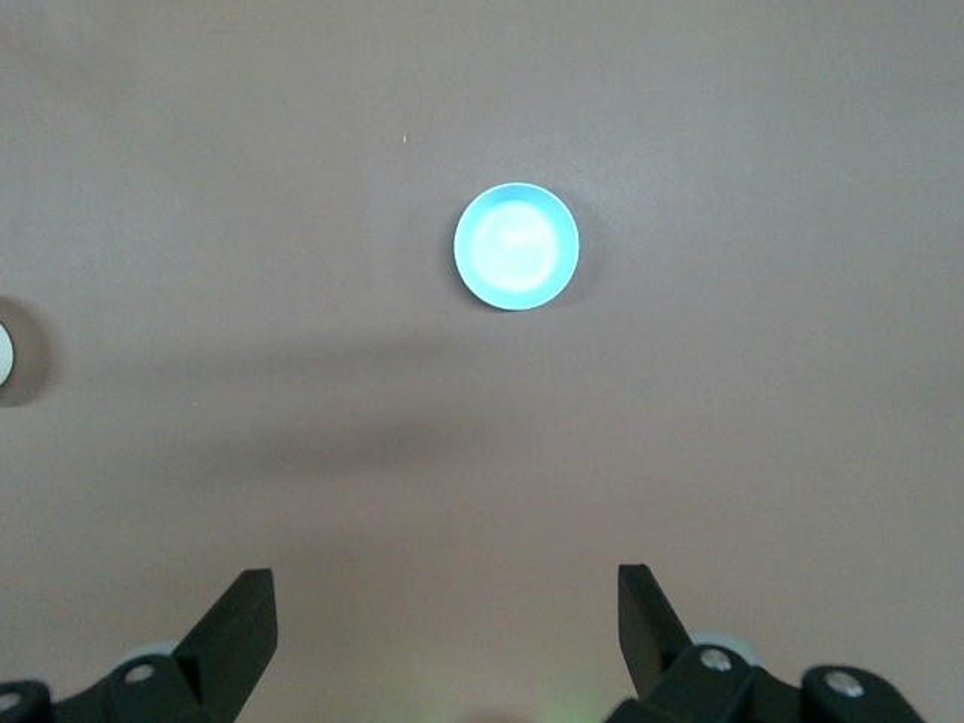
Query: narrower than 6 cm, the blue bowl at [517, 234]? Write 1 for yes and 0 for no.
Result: 0
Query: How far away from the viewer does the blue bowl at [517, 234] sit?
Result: roughly 58.9 cm
